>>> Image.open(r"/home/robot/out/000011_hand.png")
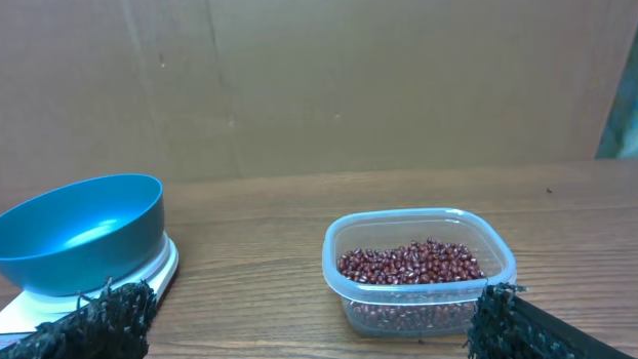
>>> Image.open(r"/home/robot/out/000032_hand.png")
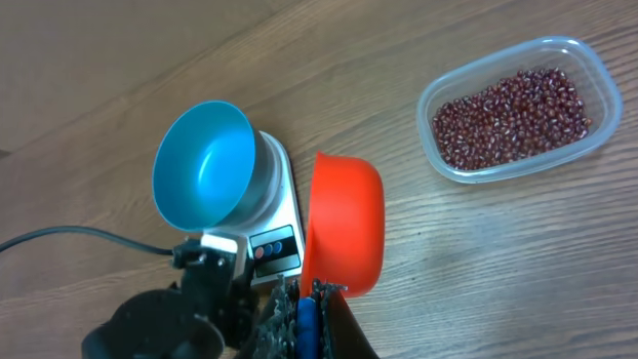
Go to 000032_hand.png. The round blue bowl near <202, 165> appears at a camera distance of 48.7 centimeters.
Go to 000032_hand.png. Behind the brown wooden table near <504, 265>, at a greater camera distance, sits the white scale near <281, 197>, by 10.7 centimeters.
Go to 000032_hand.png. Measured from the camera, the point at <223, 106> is 42.5 centimeters away.
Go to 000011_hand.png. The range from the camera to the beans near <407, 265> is 31.5 centimeters.
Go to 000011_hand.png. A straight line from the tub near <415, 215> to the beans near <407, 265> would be 5.8 centimeters long.
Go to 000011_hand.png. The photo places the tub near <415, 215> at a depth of 34.9 centimeters.
